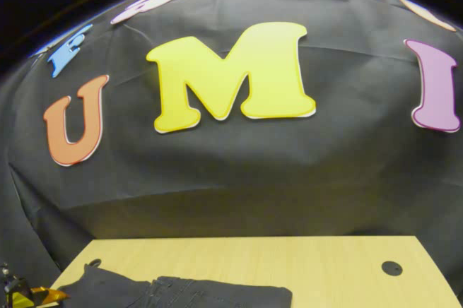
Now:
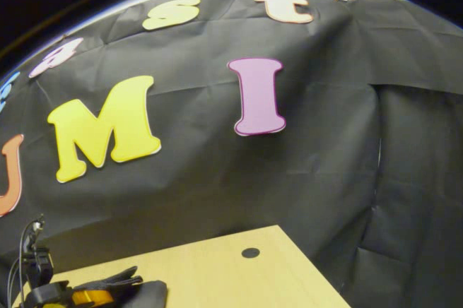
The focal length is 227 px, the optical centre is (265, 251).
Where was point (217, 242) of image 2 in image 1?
[349, 243]
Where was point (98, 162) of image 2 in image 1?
[220, 114]
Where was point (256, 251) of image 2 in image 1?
[398, 268]
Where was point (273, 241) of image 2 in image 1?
[413, 258]
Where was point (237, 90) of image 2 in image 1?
[417, 73]
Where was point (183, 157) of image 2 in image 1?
[345, 130]
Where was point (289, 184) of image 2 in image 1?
[445, 194]
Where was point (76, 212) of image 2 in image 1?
[177, 174]
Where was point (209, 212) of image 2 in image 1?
[356, 207]
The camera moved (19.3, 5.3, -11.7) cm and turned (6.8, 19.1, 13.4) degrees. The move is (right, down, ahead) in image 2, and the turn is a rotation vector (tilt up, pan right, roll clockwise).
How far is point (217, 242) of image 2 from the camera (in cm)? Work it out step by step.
Same point in image 1: (349, 243)
Lens distortion: too large to triangulate
Depth by eye ≈ 74.2 cm
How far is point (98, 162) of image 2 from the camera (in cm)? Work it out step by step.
Same point in image 1: (220, 114)
Lens distortion: too large to triangulate
Depth by eye ≈ 47.6 cm
